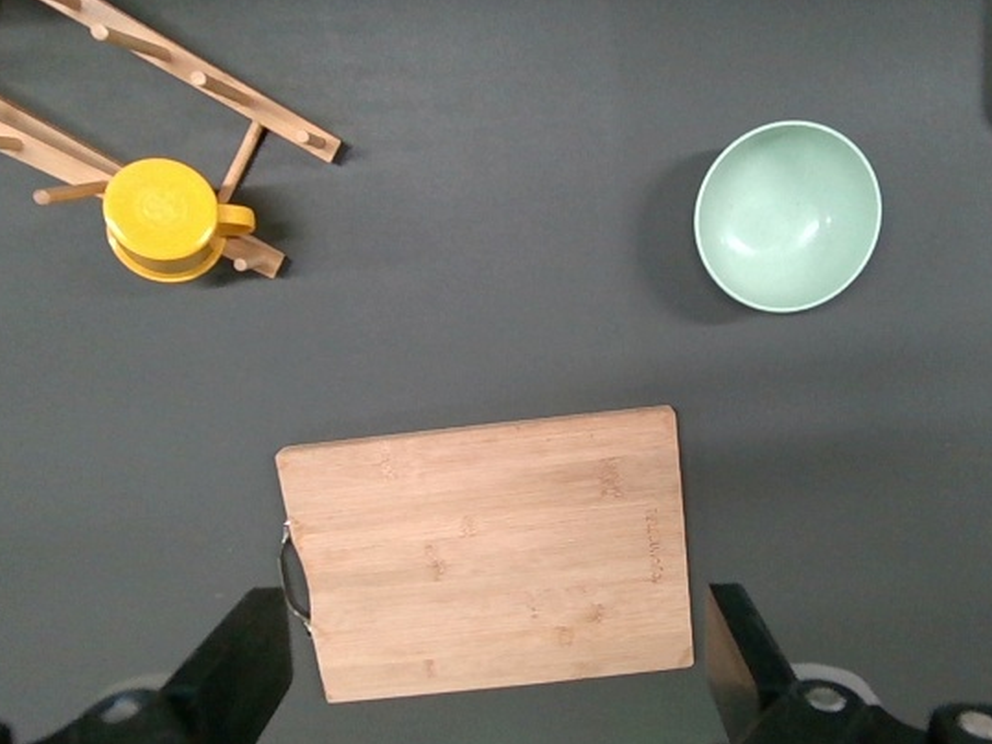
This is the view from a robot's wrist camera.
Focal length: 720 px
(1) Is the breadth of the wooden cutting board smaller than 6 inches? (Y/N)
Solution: N.
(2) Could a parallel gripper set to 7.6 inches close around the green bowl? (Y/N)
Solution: Y.
